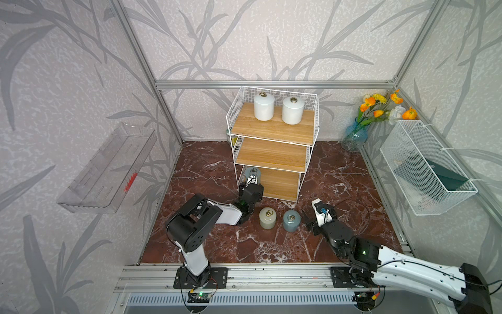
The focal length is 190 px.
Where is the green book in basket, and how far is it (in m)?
(429, 173), 0.643 m
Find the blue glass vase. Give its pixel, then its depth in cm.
(355, 137), 111.0 cm
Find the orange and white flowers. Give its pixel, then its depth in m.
(375, 107), 1.038 m
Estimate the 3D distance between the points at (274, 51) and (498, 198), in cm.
92.5
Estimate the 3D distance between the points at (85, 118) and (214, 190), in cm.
58.7
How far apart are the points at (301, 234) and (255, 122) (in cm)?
53.4
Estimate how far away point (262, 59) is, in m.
0.89
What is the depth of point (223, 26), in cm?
79.2
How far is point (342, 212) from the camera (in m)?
0.93
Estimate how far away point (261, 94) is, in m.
0.68
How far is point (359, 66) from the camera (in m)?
0.92
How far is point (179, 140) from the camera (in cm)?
123.0
